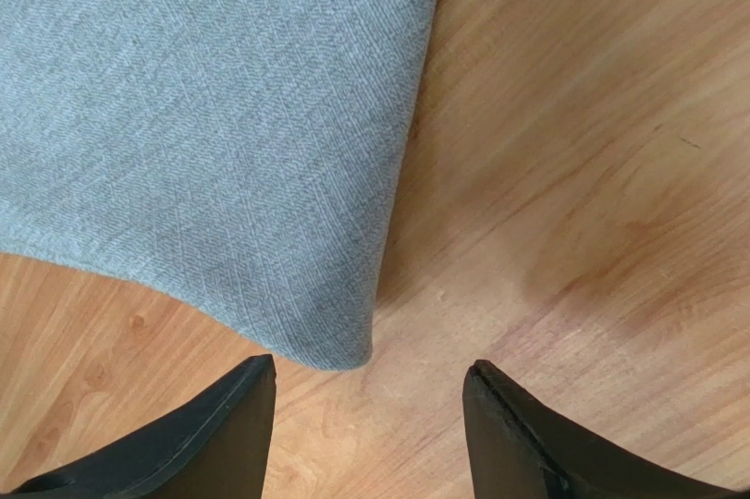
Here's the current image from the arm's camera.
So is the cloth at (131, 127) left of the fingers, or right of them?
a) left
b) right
a)

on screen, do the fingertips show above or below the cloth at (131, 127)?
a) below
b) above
a)

